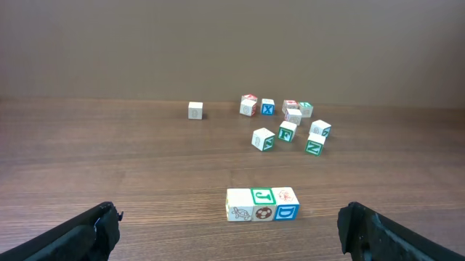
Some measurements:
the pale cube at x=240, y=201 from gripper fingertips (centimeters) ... 21.1
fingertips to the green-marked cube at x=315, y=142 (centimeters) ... 38.6
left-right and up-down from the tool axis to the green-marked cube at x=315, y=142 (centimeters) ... right 15.6, down 14.4
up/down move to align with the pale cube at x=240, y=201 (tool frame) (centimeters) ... down 14.0
